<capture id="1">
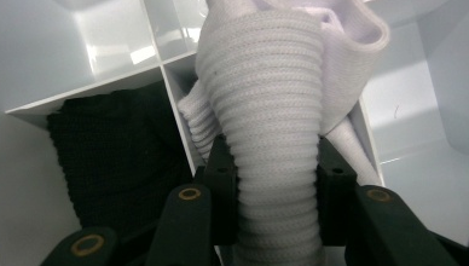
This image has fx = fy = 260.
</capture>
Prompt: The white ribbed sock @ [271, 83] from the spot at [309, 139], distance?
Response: about 1.8 centimetres

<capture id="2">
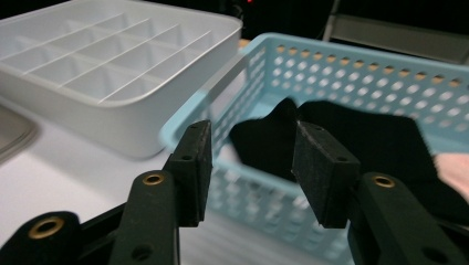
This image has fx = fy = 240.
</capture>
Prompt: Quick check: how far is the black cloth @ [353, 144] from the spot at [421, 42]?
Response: about 152.0 centimetres

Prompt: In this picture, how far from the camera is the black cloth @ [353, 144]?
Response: about 23.9 centimetres

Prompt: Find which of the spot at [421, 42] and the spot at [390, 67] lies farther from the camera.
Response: the spot at [421, 42]

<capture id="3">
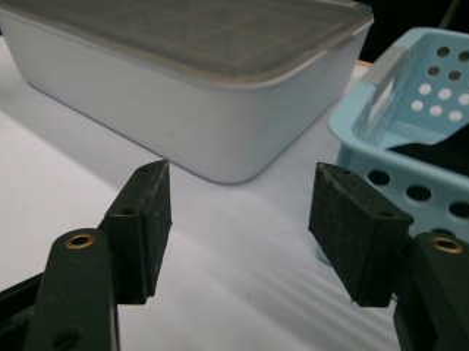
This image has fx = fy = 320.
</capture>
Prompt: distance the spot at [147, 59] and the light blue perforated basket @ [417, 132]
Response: about 23.9 centimetres

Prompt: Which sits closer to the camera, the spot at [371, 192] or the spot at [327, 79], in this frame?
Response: the spot at [371, 192]

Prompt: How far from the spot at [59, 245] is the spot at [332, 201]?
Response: about 6.9 centimetres

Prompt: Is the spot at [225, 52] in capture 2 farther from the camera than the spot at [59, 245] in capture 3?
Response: yes

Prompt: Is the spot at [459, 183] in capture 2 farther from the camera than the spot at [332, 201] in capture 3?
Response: yes

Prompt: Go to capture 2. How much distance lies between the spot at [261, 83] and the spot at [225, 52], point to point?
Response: about 6.1 centimetres

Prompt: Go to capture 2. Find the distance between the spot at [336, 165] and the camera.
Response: about 7.3 centimetres

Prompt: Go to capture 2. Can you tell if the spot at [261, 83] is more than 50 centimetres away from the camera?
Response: no

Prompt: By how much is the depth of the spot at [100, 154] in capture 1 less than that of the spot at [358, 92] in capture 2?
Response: 17.8 centimetres

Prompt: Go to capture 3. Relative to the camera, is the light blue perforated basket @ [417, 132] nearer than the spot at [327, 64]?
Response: no

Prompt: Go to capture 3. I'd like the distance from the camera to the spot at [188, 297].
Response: about 16.0 centimetres

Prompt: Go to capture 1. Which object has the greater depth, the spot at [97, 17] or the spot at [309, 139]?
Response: the spot at [97, 17]

